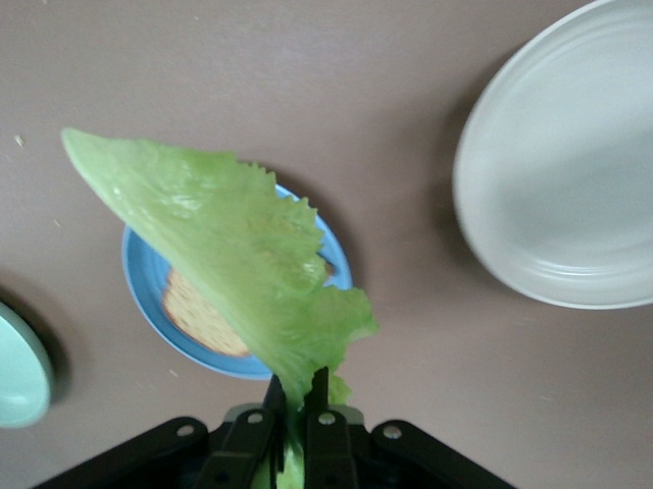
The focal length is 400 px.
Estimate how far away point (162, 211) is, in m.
0.121
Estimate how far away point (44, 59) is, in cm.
31.4
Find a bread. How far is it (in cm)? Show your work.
Location: (191, 313)
Edges: (166, 287), (233, 356)
Size in pixels = √((233 - 166)² + (356 - 287)²) = 96 px
Actual size ≈ 8.9 cm
Distance from the camera = focal length · actual size / size in pixels = 400 · 8.9 / 96 = 37.1 cm
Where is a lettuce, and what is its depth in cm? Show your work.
Location: (207, 209)
Edges: (180, 271), (274, 187)
Size in pixels = √((274 - 180)² + (271 - 187)²) = 126 px
Actual size ≈ 4.2 cm
Distance from the camera = focal length · actual size / size in pixels = 400 · 4.2 / 126 = 13.3 cm
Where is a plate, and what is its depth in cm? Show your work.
Location: (554, 165)
Edges: (553, 25), (553, 303)
Size in pixels = 303 - 25 = 278 px
Actual size ≈ 19.3 cm
Distance from the camera = focal length · actual size / size in pixels = 400 · 19.3 / 278 = 27.8 cm
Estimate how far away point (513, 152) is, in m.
0.277
